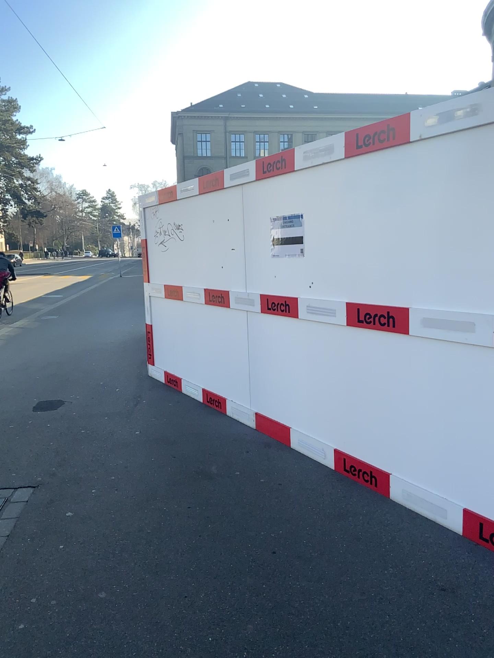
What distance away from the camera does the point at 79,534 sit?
9.64 feet

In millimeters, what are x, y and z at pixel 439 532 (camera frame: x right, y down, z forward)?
(988, 1071, 2779)

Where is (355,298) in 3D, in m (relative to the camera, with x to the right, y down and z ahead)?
(0.66, -0.14, 3.30)

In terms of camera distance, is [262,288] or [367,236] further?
[262,288]

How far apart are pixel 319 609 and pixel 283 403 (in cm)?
197

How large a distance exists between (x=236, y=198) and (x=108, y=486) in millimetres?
2381

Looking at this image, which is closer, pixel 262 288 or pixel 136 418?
pixel 262 288

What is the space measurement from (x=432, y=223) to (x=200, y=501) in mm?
2042

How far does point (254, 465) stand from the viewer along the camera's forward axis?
147 inches

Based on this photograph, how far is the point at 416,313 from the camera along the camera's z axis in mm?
2891

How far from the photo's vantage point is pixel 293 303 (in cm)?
387

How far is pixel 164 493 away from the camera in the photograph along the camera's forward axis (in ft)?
11.1

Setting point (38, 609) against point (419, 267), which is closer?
point (38, 609)

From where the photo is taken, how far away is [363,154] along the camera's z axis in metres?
3.11

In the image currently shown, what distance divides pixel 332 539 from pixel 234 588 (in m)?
0.61

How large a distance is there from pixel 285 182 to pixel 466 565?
256cm

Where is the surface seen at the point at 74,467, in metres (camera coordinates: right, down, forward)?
(-1.20, 1.02, 3.81)

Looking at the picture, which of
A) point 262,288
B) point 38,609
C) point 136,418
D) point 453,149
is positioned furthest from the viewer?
point 136,418

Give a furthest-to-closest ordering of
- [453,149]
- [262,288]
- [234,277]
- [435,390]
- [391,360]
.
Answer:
[234,277], [262,288], [391,360], [435,390], [453,149]

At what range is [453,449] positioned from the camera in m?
2.80

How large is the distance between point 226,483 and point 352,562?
43.7 inches

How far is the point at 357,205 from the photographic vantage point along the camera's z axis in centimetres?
320

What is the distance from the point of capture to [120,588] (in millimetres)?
2439
